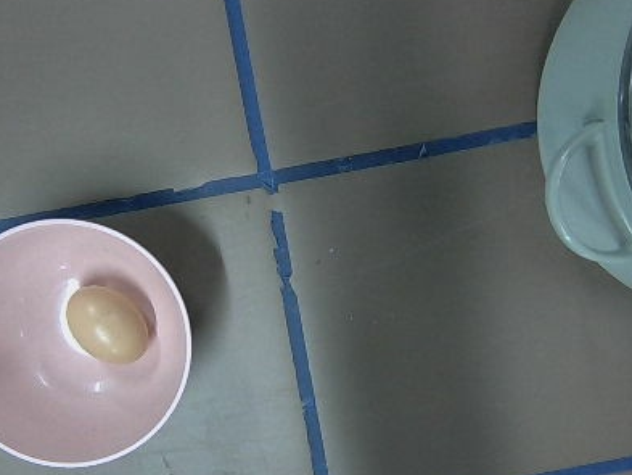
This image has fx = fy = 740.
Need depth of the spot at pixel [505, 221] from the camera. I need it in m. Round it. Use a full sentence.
In camera coordinates, the spot at pixel [505, 221] has a depth of 0.50 m.
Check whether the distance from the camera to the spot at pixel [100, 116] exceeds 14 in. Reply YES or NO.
YES
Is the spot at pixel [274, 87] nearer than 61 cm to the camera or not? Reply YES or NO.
YES
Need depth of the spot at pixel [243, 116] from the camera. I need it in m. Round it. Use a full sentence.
Looking through the camera, the spot at pixel [243, 116] is about 0.49 m away.
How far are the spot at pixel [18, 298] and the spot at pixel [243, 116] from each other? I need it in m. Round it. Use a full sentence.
The actual distance between the spot at pixel [18, 298] and the spot at pixel [243, 116] is close to 0.19 m.
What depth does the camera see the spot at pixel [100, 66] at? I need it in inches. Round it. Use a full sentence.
The camera sees the spot at pixel [100, 66] at a depth of 19 in.
